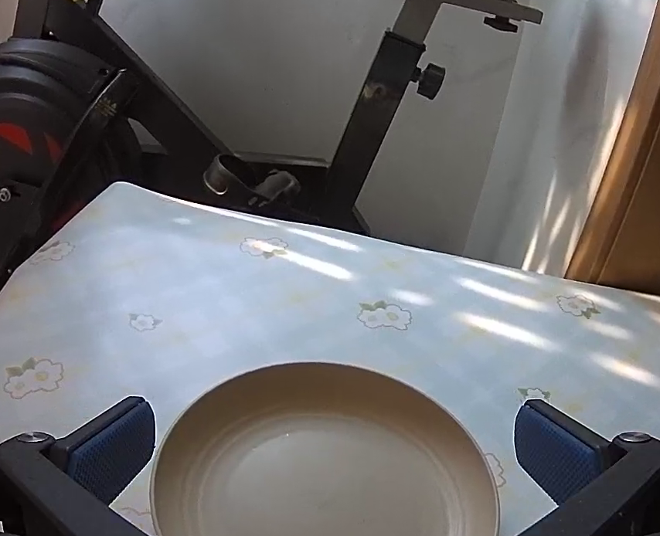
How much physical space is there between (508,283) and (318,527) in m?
0.330

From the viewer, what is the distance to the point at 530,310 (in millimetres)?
516

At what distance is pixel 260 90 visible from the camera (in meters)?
1.147

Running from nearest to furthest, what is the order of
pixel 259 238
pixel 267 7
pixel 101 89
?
pixel 259 238, pixel 101 89, pixel 267 7

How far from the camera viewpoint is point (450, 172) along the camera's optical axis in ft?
3.962

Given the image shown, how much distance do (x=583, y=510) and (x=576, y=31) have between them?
0.834 meters

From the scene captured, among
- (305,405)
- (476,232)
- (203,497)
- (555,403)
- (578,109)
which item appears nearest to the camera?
(203,497)

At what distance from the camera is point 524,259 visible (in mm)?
886

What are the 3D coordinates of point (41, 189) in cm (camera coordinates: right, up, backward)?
(-52.2, 14.1, -93.4)

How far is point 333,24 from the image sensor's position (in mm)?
1057

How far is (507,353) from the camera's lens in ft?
1.510

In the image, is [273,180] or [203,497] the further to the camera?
[273,180]

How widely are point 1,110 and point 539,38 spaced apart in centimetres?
97.2

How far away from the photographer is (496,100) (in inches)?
43.58

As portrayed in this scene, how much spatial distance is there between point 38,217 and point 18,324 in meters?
0.635

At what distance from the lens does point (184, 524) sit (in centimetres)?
28.8

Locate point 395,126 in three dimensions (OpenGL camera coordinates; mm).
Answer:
(136, 297, -1168)

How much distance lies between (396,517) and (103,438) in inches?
9.85

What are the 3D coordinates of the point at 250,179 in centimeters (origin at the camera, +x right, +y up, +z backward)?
(-11.4, 12.7, -81.3)

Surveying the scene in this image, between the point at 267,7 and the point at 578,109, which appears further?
the point at 267,7

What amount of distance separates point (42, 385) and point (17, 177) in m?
0.737

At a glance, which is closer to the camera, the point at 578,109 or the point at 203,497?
the point at 203,497

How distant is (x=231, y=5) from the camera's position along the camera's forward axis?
1048 mm
